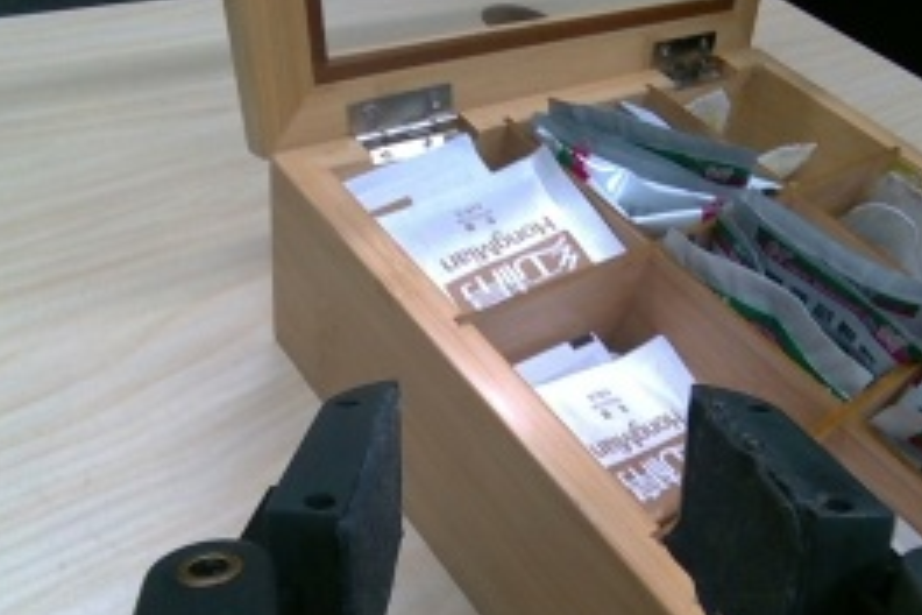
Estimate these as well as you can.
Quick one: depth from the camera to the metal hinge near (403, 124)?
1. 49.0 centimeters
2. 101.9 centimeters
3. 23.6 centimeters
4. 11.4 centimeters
3.

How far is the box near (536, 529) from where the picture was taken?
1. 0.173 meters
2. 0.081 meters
1.

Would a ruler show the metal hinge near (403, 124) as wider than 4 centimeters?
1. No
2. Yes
1.

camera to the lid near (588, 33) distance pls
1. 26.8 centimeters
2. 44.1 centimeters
1.

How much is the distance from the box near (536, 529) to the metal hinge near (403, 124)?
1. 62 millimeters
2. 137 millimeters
2.

